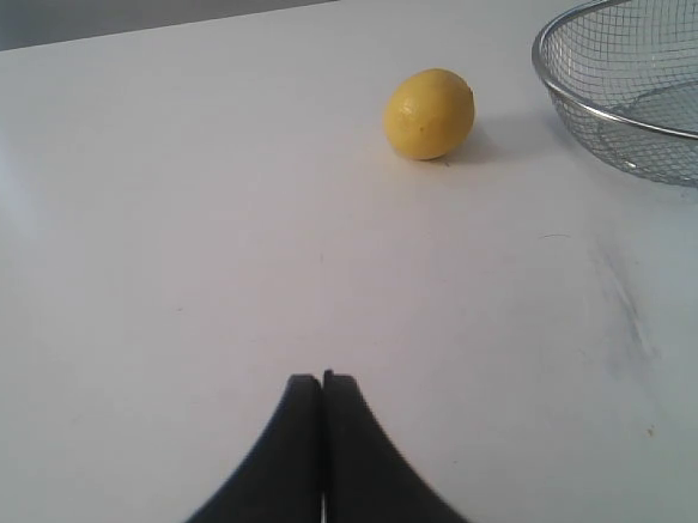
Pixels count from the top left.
Q: fingertips to the lemon, full move in tool frame pls
A: Right 7.2 cm, up 2.8 cm, forward 28.1 cm.
Q: How far apart are the jaw tips and the basket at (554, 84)?
A: About 31.7 cm.
